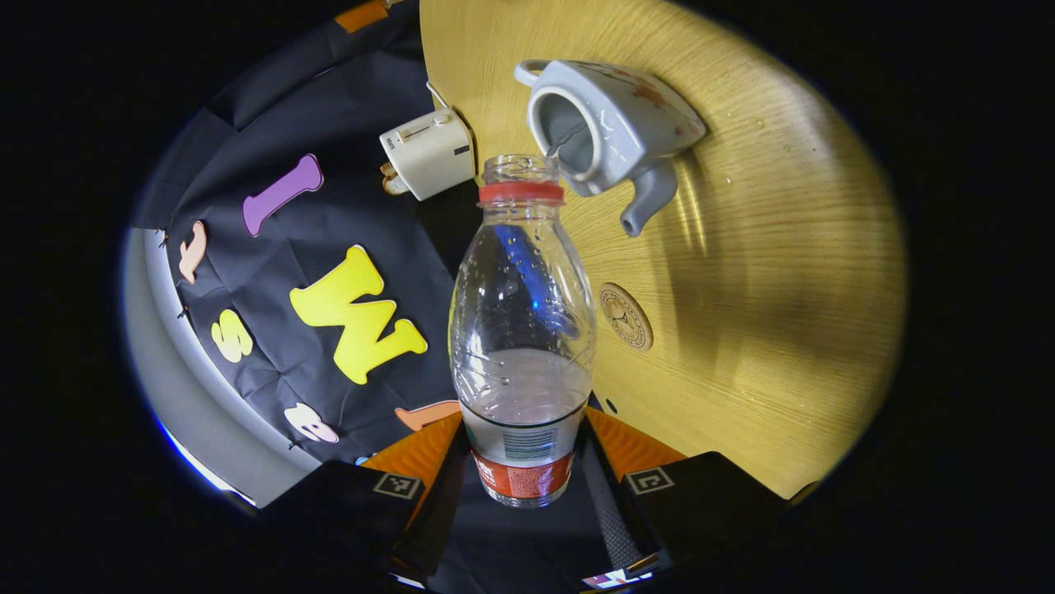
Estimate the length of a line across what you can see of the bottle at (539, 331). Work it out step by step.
Actual size ≈ 5.4 cm
Edge pixels: (448, 331), (595, 331)
Size in the image = 595 - 448 = 147 px
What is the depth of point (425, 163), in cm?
35.4
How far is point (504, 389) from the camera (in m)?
0.087
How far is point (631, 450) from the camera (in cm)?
8.3
